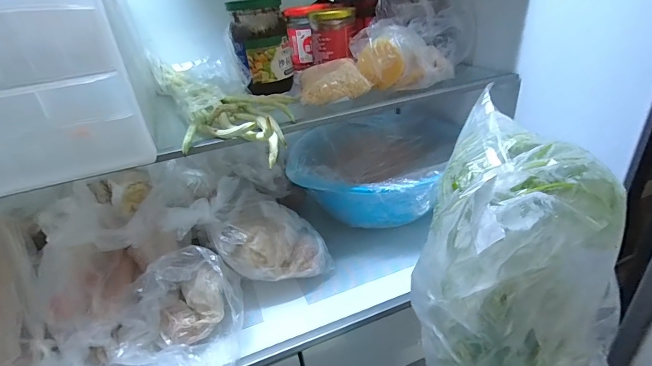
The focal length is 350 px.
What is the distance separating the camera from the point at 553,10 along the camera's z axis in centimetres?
40.0

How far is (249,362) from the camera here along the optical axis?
1.219ft

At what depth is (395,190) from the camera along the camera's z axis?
1.451ft

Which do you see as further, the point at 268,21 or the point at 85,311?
the point at 268,21

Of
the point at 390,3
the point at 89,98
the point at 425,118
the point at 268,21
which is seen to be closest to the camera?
the point at 89,98

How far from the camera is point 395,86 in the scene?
43.6cm

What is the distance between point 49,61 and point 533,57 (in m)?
0.51

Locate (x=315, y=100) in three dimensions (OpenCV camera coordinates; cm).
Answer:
(-1.2, -9.9, 42.4)

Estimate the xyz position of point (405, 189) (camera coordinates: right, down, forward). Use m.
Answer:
(0.100, 0.009, 0.442)

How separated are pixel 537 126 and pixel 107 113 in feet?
1.60

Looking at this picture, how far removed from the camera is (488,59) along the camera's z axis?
504mm

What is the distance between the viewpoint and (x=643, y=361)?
0.40 metres

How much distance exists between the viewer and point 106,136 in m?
0.31

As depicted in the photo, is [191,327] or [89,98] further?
[191,327]

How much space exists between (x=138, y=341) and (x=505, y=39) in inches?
22.94

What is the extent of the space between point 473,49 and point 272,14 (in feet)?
0.97

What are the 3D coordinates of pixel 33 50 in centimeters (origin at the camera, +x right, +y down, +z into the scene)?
(-22.2, -10.1, 27.2)

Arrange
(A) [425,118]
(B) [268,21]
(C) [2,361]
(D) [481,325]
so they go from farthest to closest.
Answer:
(A) [425,118], (B) [268,21], (C) [2,361], (D) [481,325]

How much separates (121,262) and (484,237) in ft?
1.39

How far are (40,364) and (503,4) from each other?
2.227 feet

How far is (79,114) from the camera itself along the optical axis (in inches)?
11.34

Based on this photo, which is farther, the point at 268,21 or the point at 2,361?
the point at 268,21

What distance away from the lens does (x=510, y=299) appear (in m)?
0.21
